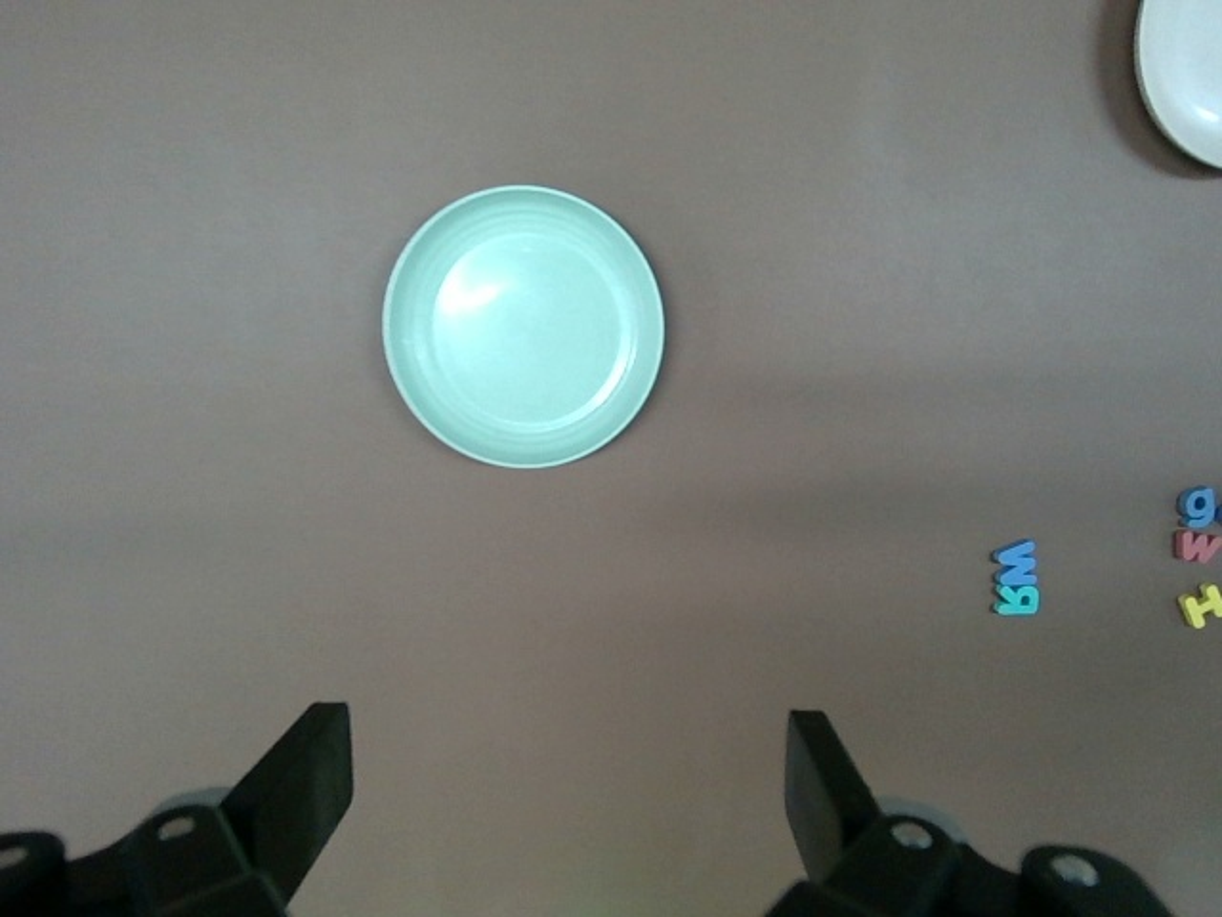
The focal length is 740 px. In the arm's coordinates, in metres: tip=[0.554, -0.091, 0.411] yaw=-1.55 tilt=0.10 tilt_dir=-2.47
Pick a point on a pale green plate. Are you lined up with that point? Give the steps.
Pale green plate: at (524, 300)
Spot straight below the gripper: (571, 463)
Offset right in the image ~ -0.032 m
Offset up in the image ~ 0.120 m
Image right, in the arm's axes = (cos(yaw), sin(yaw)) = (cos(-1.55), sin(-1.55)) = (0.021, -1.000)
Image up, in the arm's axes = (-sin(yaw), cos(yaw)) = (1.000, 0.021)
Move = offset right * image right + offset up * image up = -0.032 * (0.021, -1.000) + 0.120 * (1.000, 0.021) = (0.119, 0.035) m
Goal = tip + move = (0.554, -0.091) + (0.119, 0.035) = (0.673, -0.056) m
Distance to move = sqrt(0.119**2 + 0.035**2) = 0.124 m
Lined up (within 0.02 m)? 0.124 >= 0.02, so no
